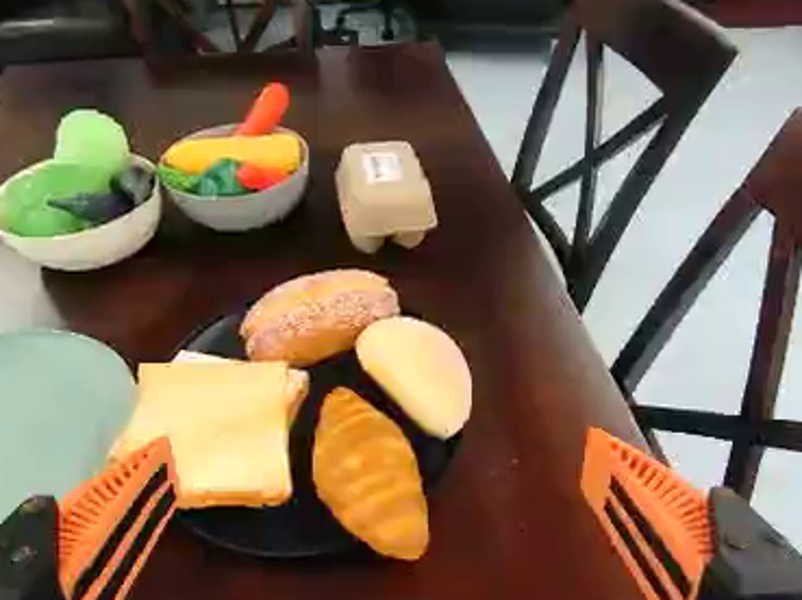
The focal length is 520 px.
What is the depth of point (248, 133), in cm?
61.1
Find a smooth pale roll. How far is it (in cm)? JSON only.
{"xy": [416, 372], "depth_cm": 38.5}
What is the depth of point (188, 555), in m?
0.344
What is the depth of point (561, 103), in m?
2.542
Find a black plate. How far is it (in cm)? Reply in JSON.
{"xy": [264, 531], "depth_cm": 34.8}
